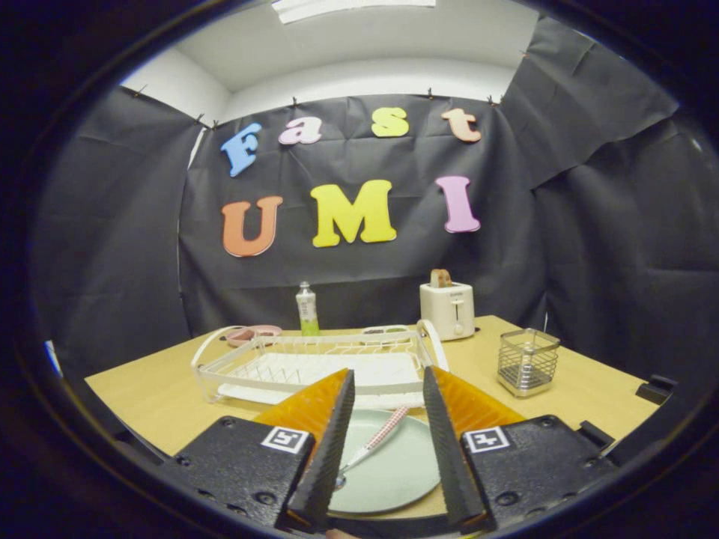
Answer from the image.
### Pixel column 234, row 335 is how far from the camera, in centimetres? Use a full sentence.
The range from the camera to pixel column 234, row 335 is 72.6 cm.

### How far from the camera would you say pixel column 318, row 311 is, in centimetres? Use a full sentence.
From the lens, pixel column 318, row 311 is about 95.1 cm away.

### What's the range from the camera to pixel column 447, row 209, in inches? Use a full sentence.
The z-distance from the camera to pixel column 447, row 209 is 37.1 in.

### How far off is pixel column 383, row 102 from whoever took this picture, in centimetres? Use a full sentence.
The range from the camera to pixel column 383, row 102 is 99.1 cm.

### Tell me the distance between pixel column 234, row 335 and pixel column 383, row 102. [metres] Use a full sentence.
In the real scene, pixel column 234, row 335 and pixel column 383, row 102 are separated by 1.413 m, point to point.

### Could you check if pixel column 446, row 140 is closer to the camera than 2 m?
Yes.

